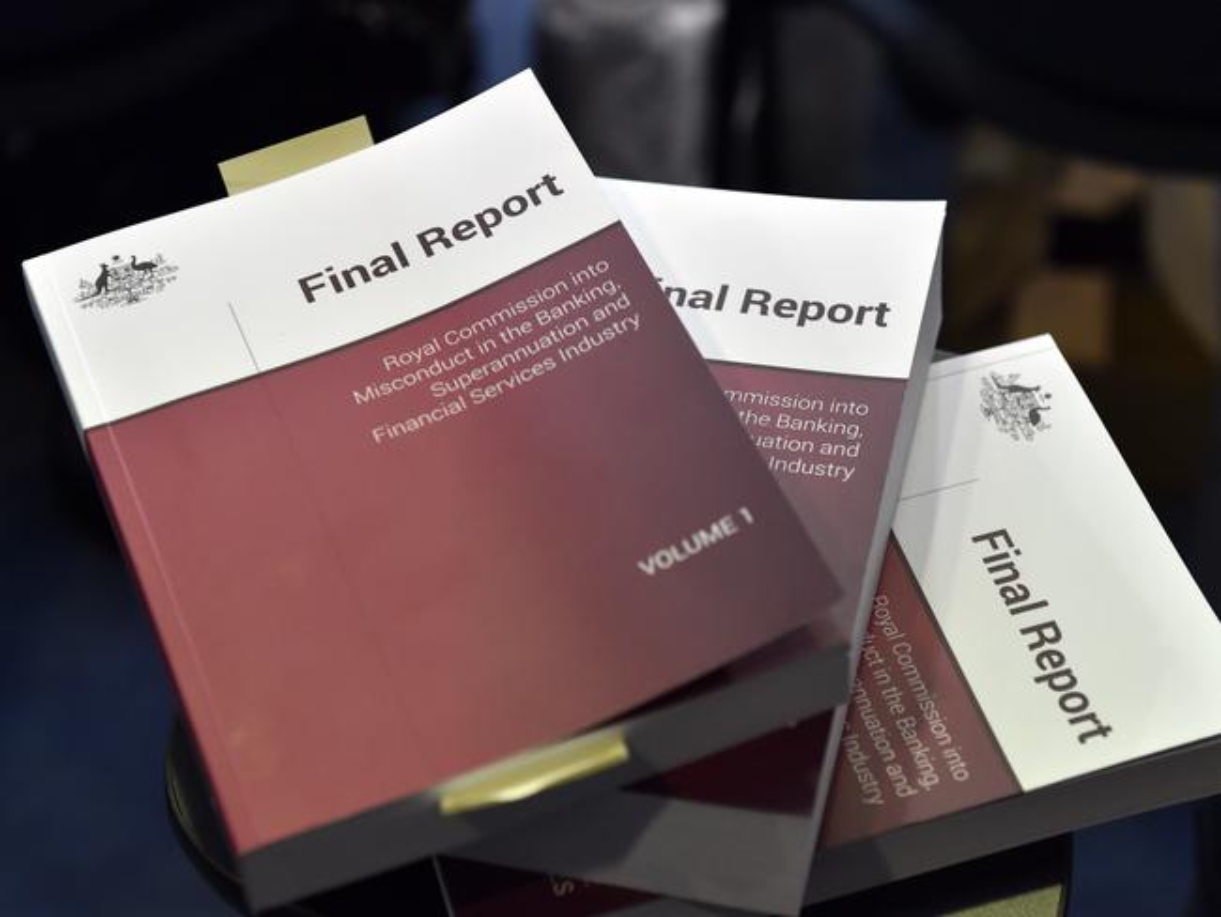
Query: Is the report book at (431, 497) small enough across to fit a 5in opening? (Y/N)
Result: N.
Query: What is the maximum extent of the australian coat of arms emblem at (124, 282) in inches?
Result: 1.3in.
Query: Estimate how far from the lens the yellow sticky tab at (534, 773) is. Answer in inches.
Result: 27.4in.
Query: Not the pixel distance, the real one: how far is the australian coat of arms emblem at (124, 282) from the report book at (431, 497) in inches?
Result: 5.1in.
